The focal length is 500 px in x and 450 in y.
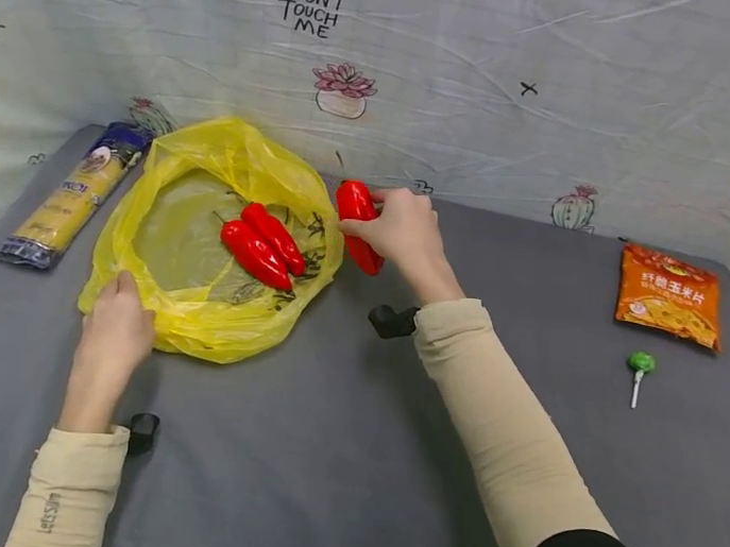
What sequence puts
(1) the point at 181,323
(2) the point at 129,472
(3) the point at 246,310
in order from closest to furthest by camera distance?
1. (2) the point at 129,472
2. (1) the point at 181,323
3. (3) the point at 246,310

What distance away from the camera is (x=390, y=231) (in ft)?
1.589

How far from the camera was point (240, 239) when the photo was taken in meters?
0.619

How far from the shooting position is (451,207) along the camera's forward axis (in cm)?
79.2

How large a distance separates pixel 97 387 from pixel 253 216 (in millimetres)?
318

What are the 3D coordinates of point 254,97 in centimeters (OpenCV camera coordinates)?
(-15.0, -26.5, 66.6)

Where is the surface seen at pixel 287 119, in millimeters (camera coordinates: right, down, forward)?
(-107, -237, 686)

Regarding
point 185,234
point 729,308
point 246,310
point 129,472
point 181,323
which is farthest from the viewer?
point 729,308

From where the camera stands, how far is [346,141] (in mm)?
697

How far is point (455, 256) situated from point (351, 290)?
18.1 cm

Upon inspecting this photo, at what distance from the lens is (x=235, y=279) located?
62.0 centimetres

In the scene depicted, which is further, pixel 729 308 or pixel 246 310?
pixel 729 308

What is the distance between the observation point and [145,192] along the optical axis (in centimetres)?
62.8

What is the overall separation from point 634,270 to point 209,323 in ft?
1.890

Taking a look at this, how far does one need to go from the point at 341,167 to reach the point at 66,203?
1.241 ft

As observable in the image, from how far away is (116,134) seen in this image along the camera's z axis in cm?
67.6

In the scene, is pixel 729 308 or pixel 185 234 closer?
pixel 185 234

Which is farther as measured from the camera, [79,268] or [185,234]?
[185,234]

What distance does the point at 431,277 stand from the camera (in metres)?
0.454

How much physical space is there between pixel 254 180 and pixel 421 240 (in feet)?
0.954

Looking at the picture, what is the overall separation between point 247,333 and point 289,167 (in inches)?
10.28

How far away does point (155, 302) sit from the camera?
0.544 metres

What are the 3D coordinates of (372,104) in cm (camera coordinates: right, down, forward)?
(0.9, -24.1, 64.5)
